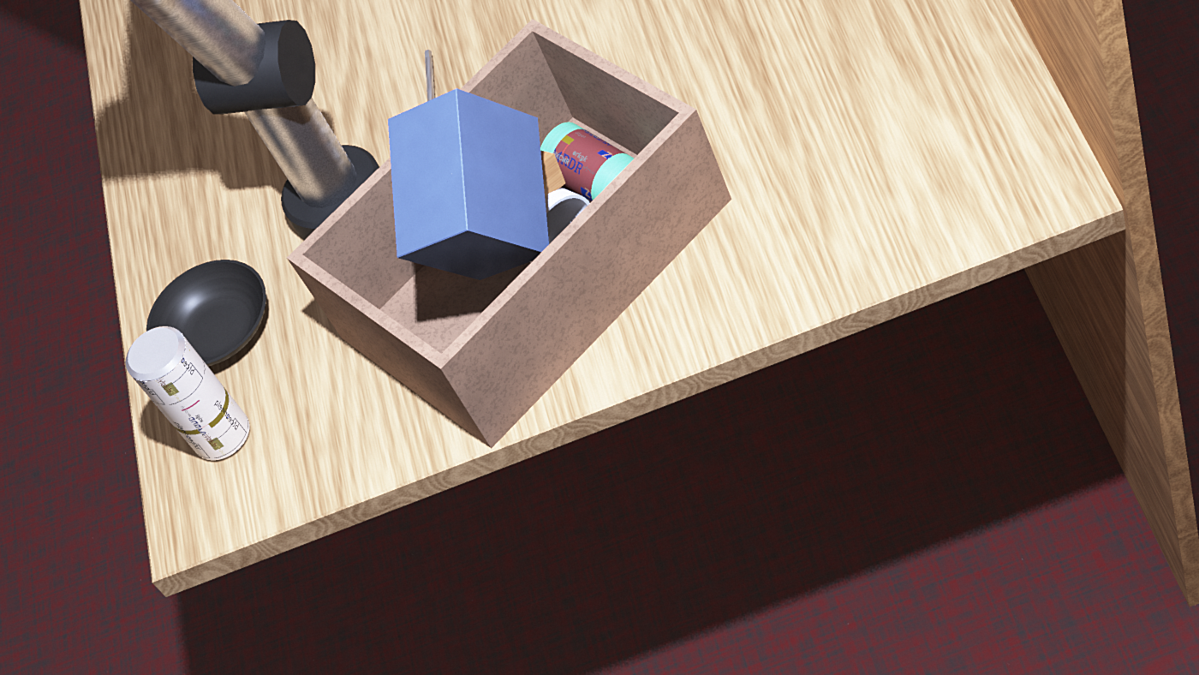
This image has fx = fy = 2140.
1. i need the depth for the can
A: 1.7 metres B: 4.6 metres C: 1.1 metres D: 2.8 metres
A
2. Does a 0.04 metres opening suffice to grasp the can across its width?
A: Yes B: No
B
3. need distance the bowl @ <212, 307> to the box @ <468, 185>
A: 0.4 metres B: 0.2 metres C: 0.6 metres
A
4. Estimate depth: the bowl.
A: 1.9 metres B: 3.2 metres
A
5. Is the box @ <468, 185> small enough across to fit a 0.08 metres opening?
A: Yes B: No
B
